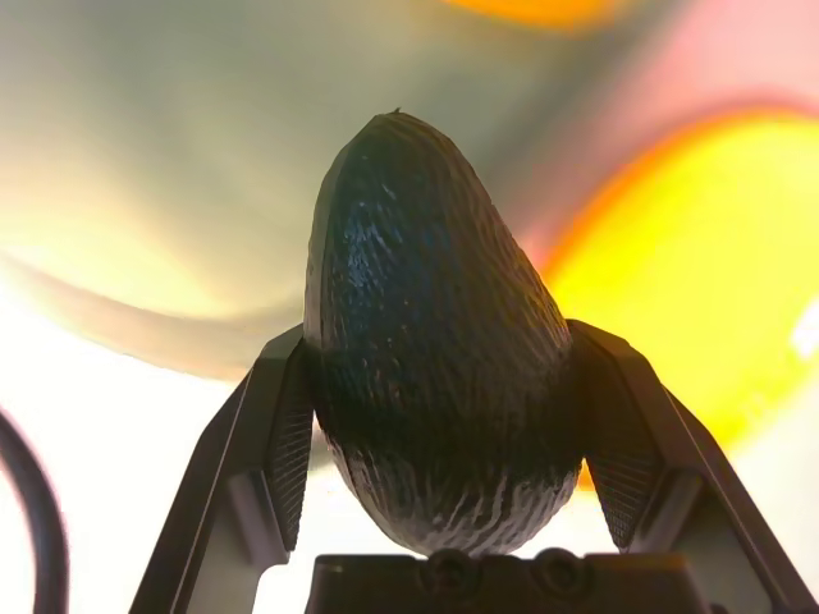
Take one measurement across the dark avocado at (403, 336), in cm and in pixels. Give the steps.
True span ≈ 5.2 cm
Edge pixels: (308, 347), (563, 319)
Apparent span = √((563 − 308)² + (347 − 319)²) = 257 px
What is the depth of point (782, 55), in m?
0.186
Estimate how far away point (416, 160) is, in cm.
9.3
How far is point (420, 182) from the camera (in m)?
0.091
